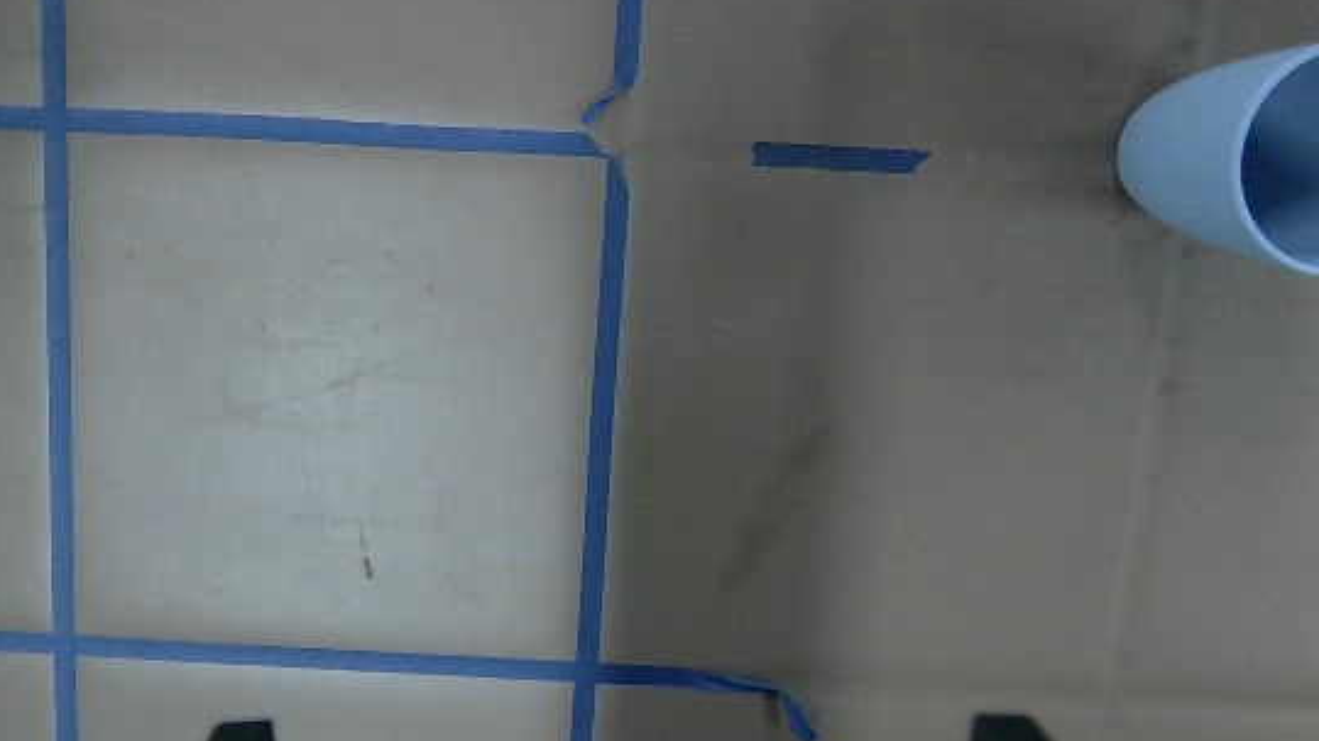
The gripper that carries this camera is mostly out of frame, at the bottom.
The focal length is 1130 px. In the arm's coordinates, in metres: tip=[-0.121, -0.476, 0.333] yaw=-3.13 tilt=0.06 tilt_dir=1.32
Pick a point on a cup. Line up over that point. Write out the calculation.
Cup: pixel (1217, 157)
Where the gripper would land: (584, 324)
Error right in the image ≈ 0.215 m
Error up in the image ≈ 0.073 m
Image right, in the arm's axes = (cos(yaw), sin(yaw)) = (cos(-3.13), sin(-3.13)) = (-1.000, -0.012)
Image up, in the arm's axes = (-sin(yaw), cos(yaw)) = (0.012, -1.000)
Move = error right × image right + error up × image up = 0.215 × (-1.000, -0.012) + 0.073 × (0.012, -1.000) = (-0.214, -0.076) m
Target = tip + move = (-0.121, -0.476) + (-0.214, -0.076) = (-0.335, -0.552) m
Length of the move = √((-0.214)² + (-0.076)²) = 0.227 m
Already lined up (within 0.02 m)? 0.227 ≥ 0.02, so no
